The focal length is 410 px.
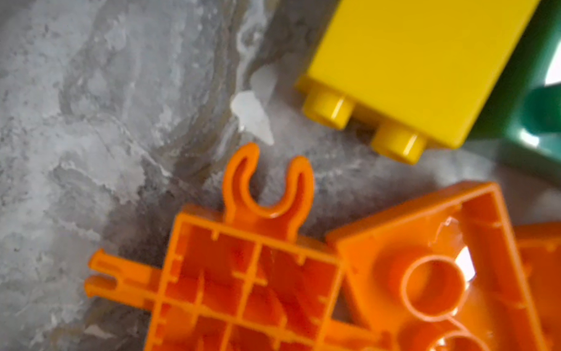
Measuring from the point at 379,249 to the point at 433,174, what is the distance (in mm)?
22

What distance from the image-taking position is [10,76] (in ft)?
0.289

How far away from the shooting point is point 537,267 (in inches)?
4.04

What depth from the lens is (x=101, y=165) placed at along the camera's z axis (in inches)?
3.64

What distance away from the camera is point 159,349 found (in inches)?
3.02

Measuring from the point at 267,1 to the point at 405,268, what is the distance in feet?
0.200

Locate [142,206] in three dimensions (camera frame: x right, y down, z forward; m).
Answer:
(-0.033, 0.007, 0.094)

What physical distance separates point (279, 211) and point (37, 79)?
6.3 cm

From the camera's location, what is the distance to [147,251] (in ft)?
0.312

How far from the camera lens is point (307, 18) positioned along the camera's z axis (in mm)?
99

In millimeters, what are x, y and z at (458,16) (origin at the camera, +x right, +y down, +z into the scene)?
(30, -27, 90)

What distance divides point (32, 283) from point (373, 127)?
0.087 m

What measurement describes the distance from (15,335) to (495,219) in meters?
0.111

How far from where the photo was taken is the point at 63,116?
9.0cm

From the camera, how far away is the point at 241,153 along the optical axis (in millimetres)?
84

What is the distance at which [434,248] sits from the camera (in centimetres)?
9.9

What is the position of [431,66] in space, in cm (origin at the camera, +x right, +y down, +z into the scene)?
(2.6, -1.8, 8.9)

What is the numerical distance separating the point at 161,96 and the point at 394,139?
50 millimetres
